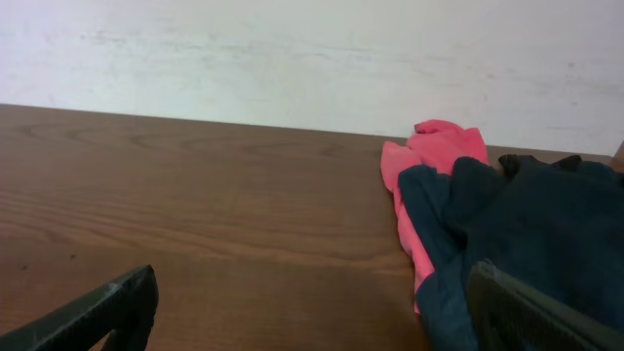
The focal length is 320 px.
If someone accidentally deleted half the image and the part of the coral-red garment at (435, 155) survived, which half went, left or right?
left
To group a napkin with the navy cloth at (532, 229), which side of the photo, right or left, should it be placed on?
right
Pushing it toward the image centre, which direction does the coral-red garment at (435, 155) go: left or right?
left
